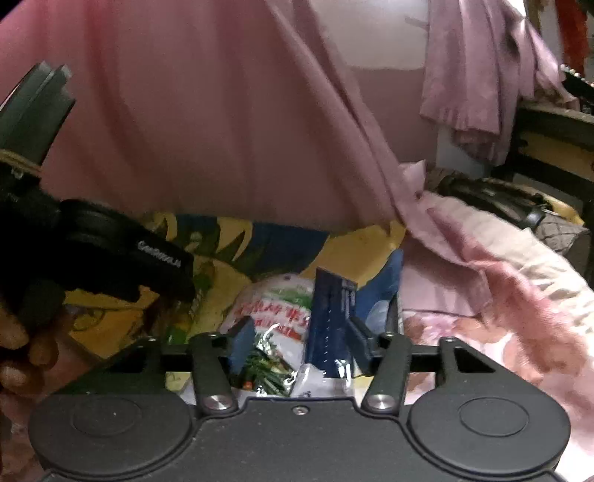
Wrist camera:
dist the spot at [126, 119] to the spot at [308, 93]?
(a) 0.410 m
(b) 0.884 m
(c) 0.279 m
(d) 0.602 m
c
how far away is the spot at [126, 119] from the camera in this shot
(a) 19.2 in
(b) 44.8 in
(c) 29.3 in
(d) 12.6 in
d
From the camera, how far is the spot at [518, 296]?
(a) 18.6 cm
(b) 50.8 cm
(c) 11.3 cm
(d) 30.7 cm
a
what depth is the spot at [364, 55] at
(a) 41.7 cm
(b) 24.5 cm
a
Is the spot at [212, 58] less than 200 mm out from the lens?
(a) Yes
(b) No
b
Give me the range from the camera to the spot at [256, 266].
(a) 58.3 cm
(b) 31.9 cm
b
